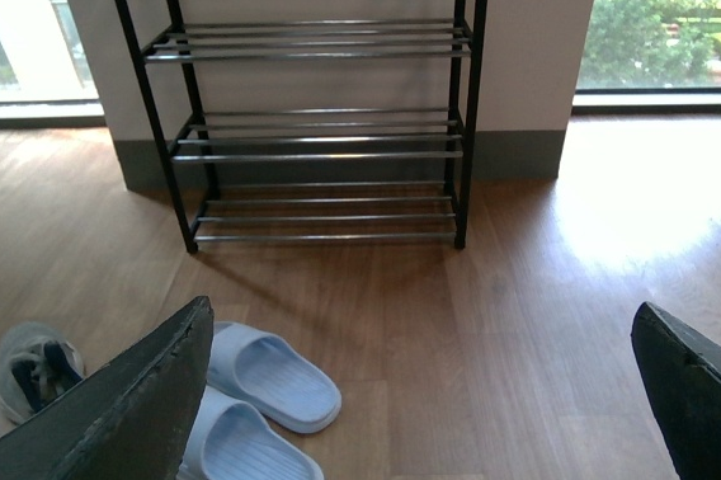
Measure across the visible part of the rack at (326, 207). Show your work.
Actual size ≈ 49.3 cm
Edges: (135, 71), (480, 71)
Size in pixels = 480 − 135 = 345 px
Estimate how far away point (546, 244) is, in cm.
91.8
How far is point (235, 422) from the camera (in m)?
0.59
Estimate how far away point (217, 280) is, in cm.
84.3
